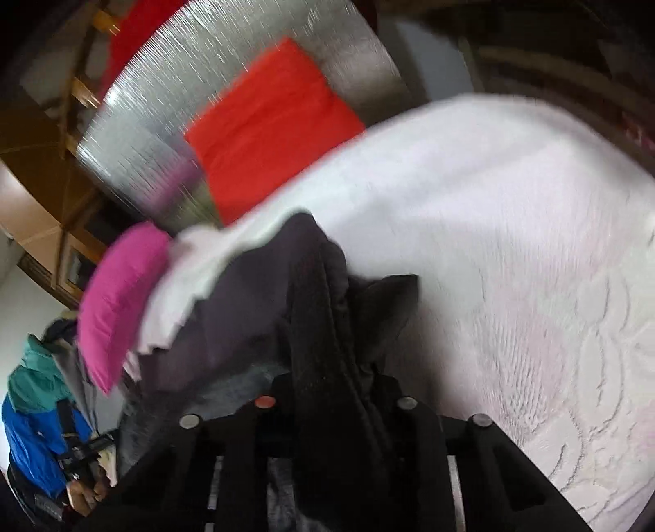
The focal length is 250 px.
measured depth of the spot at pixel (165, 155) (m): 0.597
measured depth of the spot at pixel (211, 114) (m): 0.501
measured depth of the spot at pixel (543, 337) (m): 0.109
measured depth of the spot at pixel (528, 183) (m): 0.155
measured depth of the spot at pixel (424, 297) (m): 0.171
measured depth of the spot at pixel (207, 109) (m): 0.501
